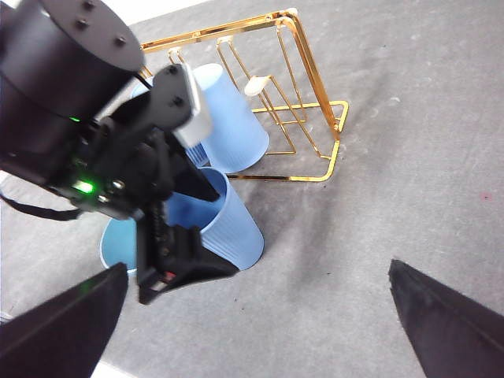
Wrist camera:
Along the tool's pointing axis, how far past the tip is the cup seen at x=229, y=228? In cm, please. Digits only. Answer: 19.3
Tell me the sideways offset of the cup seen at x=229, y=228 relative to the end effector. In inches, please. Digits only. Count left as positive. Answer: +1.1
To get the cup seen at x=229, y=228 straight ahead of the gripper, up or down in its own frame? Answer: down
